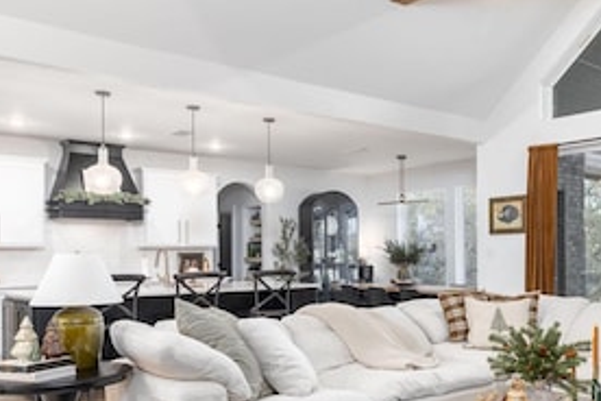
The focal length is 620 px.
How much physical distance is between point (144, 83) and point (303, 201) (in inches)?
206

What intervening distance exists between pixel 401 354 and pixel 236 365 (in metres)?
1.35

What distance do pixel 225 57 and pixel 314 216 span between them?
4981 mm

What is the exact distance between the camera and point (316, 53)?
5358mm

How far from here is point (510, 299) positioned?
465cm

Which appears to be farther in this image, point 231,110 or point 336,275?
point 336,275

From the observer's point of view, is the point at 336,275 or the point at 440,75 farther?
the point at 336,275

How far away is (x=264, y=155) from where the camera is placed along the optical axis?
341 inches

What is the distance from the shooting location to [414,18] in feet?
17.7

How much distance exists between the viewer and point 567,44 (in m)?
6.11

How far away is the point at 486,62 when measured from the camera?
614 cm

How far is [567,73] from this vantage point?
6260 mm

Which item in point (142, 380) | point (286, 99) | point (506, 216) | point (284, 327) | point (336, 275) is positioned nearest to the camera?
point (142, 380)

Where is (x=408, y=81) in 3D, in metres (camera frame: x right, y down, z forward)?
(1.06, -1.13, 6.02)

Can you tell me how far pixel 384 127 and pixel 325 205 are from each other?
12.2 ft

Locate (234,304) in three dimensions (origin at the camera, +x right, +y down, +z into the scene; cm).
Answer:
(-61, 103, 626)

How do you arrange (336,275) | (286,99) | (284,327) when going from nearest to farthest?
(284,327)
(286,99)
(336,275)

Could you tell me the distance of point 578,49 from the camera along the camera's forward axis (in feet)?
20.1

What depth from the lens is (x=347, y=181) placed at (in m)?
10.3

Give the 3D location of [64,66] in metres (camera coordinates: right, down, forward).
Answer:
(-1.51, -0.86, 4.52)

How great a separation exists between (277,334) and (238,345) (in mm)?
287

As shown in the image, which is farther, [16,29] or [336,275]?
[336,275]

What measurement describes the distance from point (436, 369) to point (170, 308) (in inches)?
115
